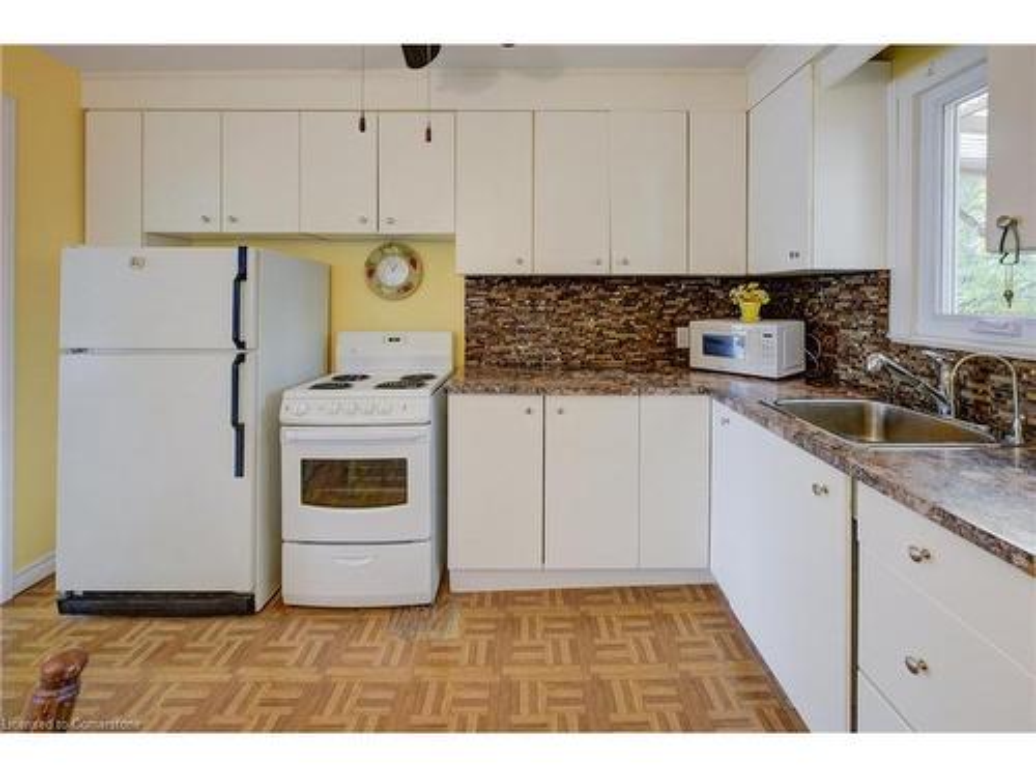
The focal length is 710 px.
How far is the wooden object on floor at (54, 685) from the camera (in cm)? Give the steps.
Edge pixels: (70, 648), (44, 731)
Physical size ≈ 7.9 cm
Size in pixels = √((70 - 44)² + (731 - 648)²) = 87 px
Distance from the camera = focal length · physical size / size in pixels = 710 · 7.9 / 87 = 64.5 cm
